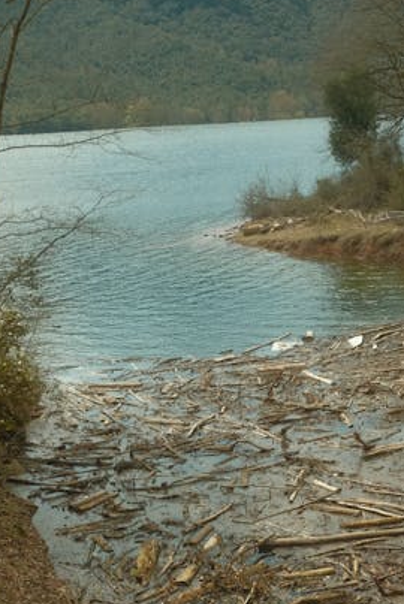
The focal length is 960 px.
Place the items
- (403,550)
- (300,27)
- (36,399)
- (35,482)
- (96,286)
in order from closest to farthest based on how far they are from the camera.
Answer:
(403,550), (35,482), (36,399), (96,286), (300,27)

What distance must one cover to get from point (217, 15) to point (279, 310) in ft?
175

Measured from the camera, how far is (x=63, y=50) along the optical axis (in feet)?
106

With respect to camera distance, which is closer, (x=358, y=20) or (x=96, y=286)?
(x=96, y=286)

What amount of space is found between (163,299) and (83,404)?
407 inches

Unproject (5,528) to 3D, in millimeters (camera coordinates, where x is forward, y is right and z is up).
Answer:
(9301, -1904, -2195)

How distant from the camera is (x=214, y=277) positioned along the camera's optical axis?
28.2 m

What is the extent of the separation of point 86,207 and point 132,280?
1830 cm

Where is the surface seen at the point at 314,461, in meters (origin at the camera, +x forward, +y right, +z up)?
(11.04, 1.31, -1.85)

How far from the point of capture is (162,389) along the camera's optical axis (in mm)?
15355

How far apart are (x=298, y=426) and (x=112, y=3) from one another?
116ft

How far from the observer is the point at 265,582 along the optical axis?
801 cm

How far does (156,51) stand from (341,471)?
53770 millimetres

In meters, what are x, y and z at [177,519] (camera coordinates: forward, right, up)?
(9.83, -0.26, -2.24)

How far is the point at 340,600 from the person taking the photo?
759cm

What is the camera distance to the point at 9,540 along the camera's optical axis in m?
9.04

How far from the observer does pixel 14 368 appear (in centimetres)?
1350

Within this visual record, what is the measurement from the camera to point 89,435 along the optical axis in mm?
13213

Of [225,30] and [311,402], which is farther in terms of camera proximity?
[225,30]

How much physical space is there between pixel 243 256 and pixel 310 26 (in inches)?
789

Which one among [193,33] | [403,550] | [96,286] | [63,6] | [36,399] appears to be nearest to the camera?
[403,550]

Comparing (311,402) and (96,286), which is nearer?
(311,402)

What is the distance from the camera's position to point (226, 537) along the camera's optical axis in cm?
916
